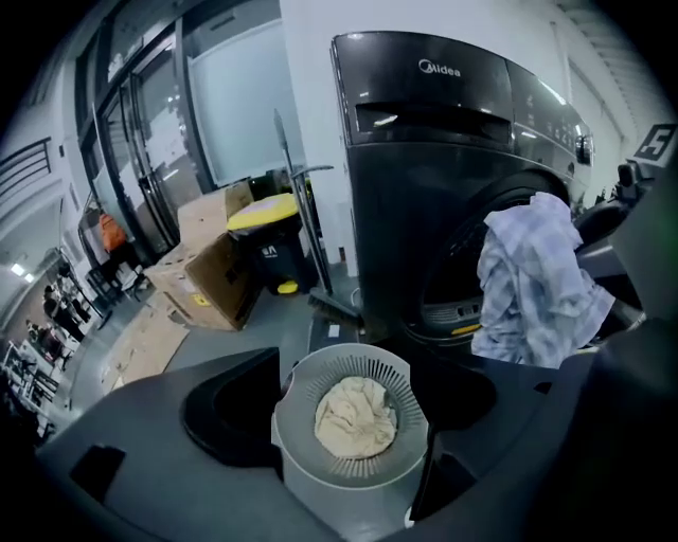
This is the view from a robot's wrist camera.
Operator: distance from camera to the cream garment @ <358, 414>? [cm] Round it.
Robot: 39 cm
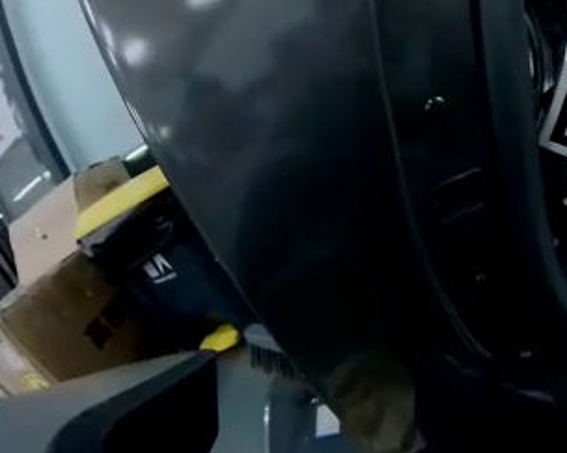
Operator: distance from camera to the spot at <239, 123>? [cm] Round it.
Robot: 8 cm
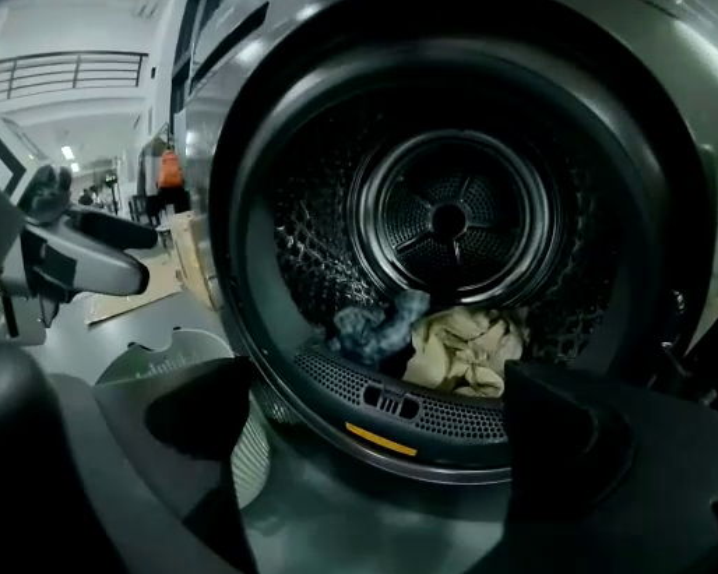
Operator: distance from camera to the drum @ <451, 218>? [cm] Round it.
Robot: 53 cm
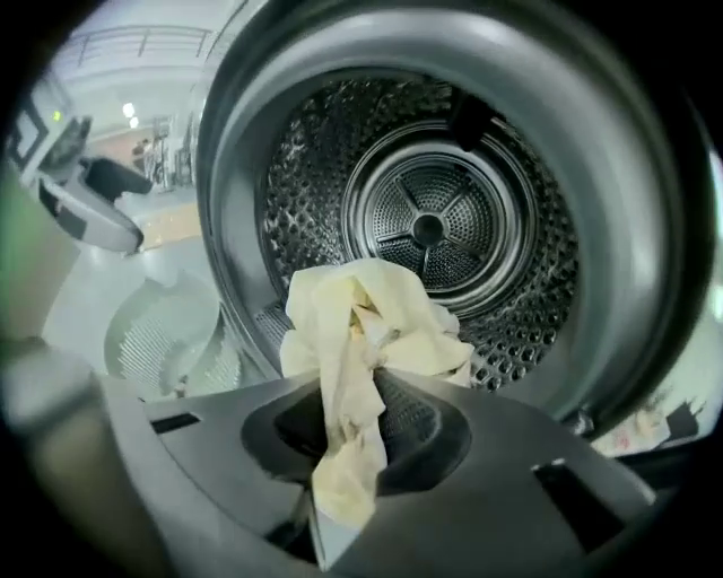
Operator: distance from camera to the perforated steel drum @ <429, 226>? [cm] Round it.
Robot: 49 cm
